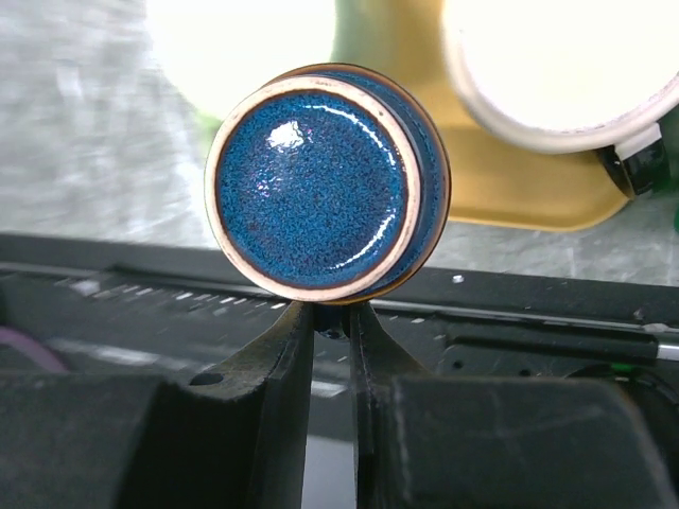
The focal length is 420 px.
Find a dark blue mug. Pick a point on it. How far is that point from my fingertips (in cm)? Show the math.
Where the fingertips would meet: at (332, 304), depth ≈ 14.9 cm
Dark blue mug: at (324, 191), depth ≈ 9.5 cm
Ahead = object depth − fingertip depth = 9.5 − 14.9 = -5.4 cm
Right of the fingertips ≈ 0.0 cm
Down from the fingertips ≈ -3.2 cm
Distance = √(ahead² + right² + down²) = √((-5.4)² + 0.0² + (-3.2)²) = 6.3 cm
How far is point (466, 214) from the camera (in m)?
0.235
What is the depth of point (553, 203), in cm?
22.3
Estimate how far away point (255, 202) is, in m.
0.098
